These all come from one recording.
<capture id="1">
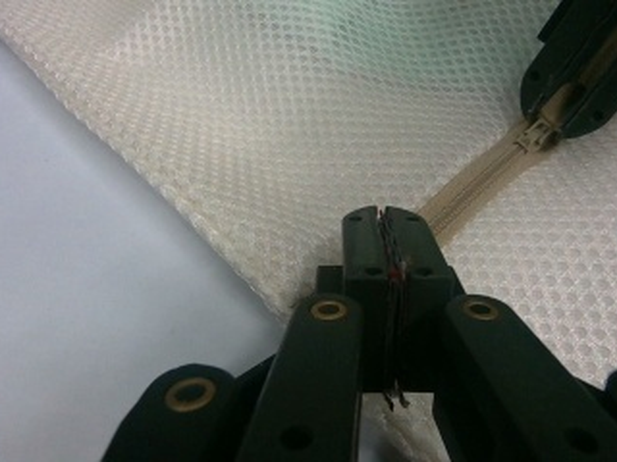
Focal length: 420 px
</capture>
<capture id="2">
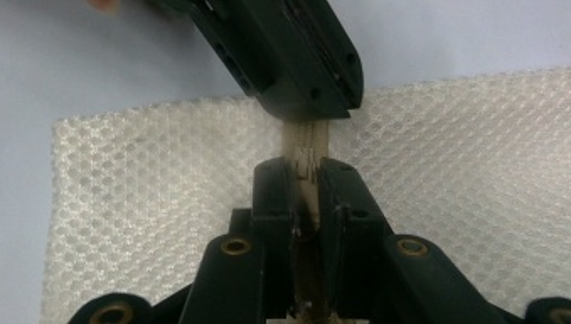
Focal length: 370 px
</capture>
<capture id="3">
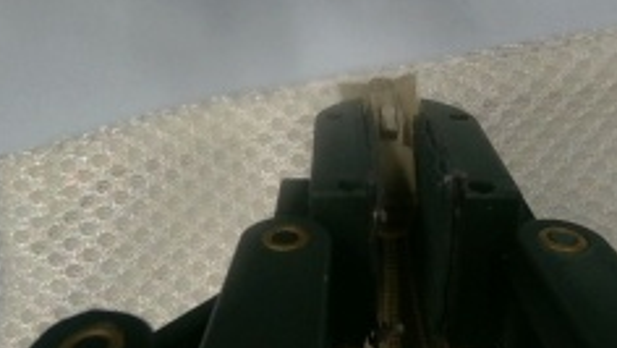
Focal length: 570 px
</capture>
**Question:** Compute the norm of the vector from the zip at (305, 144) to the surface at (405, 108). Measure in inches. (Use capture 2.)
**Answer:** My estimate is 1.7 in.

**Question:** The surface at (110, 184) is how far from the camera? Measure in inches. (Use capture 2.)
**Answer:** 4.5 in or so.

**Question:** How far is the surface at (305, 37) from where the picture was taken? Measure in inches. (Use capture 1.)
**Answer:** About 6.3 in.

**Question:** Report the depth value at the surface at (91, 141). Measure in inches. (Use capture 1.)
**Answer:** The surface at (91, 141) sits about 5.7 in away.

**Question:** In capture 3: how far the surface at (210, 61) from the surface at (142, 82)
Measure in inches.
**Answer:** Just about 0.7 in.

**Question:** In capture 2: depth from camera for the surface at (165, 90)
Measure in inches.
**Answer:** About 5.2 in from the camera.

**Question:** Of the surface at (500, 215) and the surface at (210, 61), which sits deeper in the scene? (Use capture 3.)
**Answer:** I'd go with the surface at (210, 61).

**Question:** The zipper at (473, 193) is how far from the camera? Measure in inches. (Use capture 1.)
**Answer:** I'd estimate 5.1 in.

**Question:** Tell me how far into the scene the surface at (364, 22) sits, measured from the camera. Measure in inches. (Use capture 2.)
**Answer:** About 5.8 in from the camera.

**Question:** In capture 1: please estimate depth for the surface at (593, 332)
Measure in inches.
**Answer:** 3.6 in from the camera.

